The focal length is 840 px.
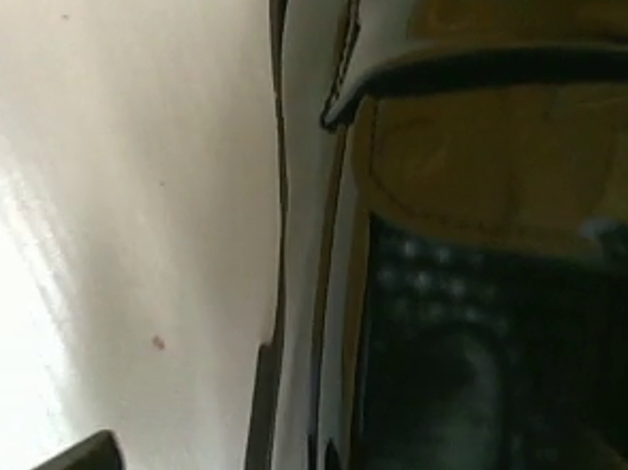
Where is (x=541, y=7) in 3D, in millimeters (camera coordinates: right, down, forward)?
(34, -34, 129)

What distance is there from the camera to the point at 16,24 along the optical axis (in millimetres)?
188

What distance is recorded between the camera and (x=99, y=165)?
0.194 meters

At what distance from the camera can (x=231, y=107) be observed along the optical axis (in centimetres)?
19.7

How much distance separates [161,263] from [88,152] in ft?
0.096

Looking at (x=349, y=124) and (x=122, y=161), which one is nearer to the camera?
(x=349, y=124)

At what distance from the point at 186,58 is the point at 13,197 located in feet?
0.162

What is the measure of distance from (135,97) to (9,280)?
0.050 meters

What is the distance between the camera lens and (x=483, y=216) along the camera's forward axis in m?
0.120

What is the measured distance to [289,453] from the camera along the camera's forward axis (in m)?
0.143

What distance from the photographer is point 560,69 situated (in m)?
0.125

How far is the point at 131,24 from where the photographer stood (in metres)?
0.191

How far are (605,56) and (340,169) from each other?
4.3 cm

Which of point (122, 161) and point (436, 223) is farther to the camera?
point (122, 161)

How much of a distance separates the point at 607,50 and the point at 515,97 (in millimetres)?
14

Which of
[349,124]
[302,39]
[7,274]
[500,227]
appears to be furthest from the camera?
[7,274]

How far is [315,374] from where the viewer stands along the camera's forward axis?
5.33 inches

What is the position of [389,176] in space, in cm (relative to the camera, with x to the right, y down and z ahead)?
(1.2, -0.9, 12.9)

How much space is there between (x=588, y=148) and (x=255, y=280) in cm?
10.0

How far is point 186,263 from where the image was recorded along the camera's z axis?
0.199 meters

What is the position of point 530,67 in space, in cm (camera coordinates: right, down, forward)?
(3.2, -2.4, 12.6)

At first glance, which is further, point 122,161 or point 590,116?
point 122,161

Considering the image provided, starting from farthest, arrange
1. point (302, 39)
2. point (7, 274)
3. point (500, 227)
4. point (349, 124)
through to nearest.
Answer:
point (7, 274) → point (302, 39) → point (349, 124) → point (500, 227)
